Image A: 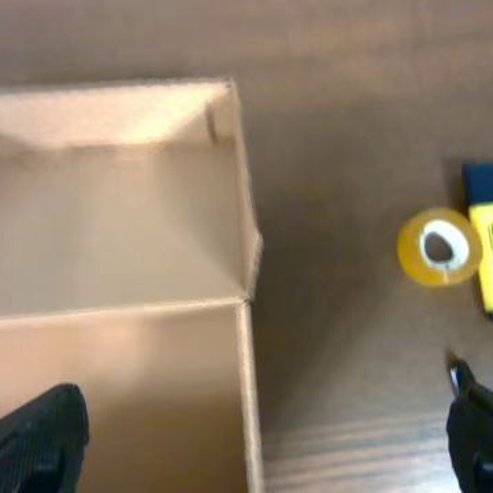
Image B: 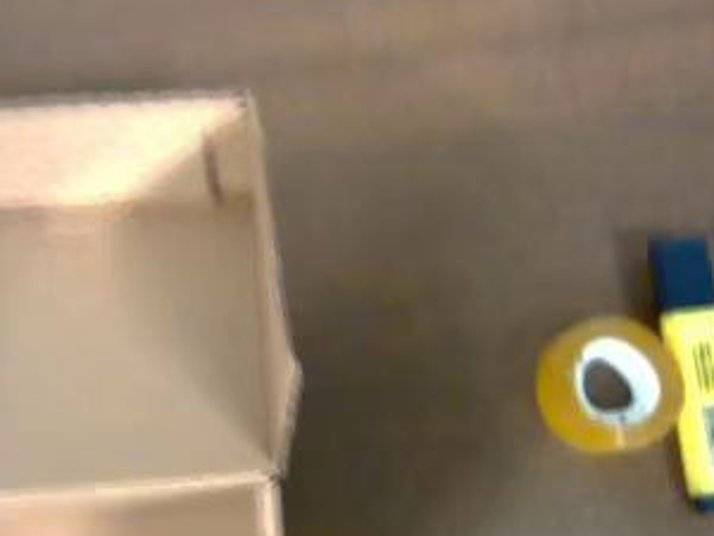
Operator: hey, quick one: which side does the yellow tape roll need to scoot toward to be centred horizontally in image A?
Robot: left
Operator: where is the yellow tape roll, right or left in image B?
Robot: right
